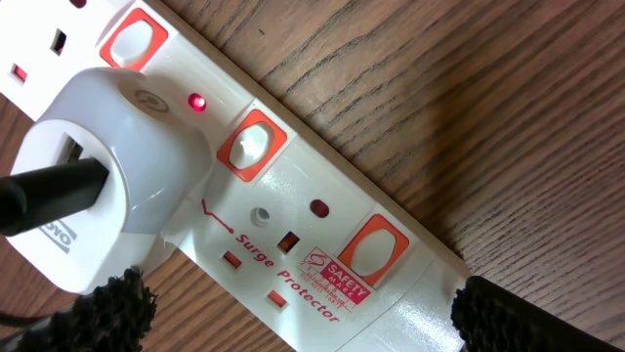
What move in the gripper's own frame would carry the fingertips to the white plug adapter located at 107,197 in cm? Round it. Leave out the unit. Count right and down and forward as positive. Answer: -5, -3, 0
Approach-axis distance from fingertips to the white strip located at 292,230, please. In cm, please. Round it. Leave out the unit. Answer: 2
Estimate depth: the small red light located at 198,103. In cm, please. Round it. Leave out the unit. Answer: 11
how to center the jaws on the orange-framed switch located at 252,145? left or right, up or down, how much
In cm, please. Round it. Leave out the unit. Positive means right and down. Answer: -2, -4
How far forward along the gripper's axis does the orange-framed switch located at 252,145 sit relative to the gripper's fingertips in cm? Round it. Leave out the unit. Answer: 3
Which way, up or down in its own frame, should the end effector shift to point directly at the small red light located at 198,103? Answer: up
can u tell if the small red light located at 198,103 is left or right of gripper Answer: left
